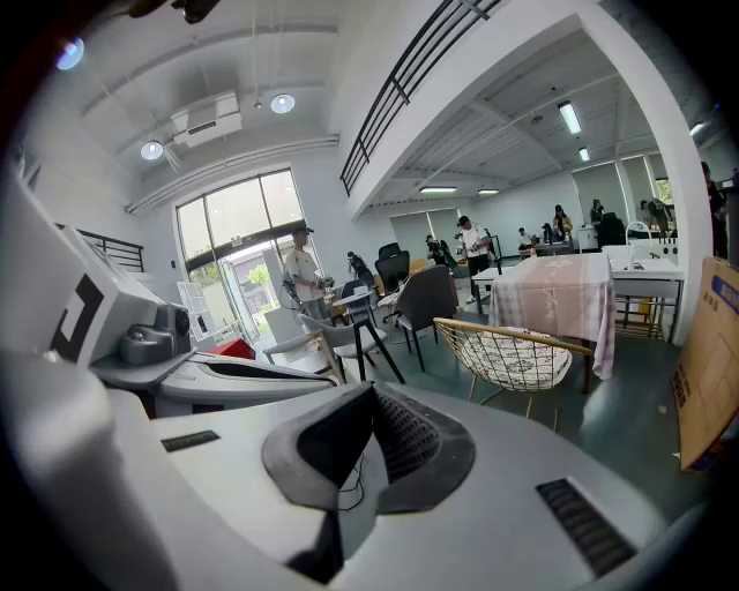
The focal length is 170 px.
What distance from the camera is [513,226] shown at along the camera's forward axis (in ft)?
13.637

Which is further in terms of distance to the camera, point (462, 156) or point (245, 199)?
point (245, 199)

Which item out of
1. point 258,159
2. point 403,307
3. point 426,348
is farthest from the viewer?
point 258,159

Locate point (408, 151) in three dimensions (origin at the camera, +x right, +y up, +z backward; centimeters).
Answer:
(48.4, 197.6, -194.6)

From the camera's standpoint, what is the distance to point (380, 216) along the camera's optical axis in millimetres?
4691

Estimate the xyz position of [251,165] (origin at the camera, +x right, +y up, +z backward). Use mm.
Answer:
(-2996, 3237, -3169)

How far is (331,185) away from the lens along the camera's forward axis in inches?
163.42

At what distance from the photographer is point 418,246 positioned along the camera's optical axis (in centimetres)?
521.9

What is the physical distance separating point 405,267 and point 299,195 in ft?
11.794

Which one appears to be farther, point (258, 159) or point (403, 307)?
point (258, 159)

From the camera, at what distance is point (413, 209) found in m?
4.957

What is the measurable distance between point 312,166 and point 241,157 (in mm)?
1806

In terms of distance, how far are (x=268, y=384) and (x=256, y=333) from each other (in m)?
5.117

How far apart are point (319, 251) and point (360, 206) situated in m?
1.535

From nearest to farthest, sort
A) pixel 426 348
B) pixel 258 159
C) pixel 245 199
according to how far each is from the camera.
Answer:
pixel 426 348 < pixel 258 159 < pixel 245 199

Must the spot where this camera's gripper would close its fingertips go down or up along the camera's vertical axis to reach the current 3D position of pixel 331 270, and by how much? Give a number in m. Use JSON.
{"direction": "up", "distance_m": 0.728}

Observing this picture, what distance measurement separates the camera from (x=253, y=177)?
358.7cm

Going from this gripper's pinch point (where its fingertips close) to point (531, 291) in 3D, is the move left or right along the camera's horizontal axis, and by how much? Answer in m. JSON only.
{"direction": "right", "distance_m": 0.811}

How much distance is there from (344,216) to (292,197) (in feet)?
4.998

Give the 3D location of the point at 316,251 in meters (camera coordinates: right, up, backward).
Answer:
(-1.426, 1.169, -4.269)

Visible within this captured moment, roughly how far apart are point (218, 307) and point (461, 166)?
667.2 cm

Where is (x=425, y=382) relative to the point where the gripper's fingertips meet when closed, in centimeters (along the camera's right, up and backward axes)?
(40.7, -59.9, -110.5)

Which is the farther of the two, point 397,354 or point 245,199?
point 245,199

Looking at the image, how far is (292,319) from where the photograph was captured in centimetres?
292.3

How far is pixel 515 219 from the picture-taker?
4.027 meters

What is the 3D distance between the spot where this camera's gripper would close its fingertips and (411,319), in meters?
1.088

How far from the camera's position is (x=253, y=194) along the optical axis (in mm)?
3666
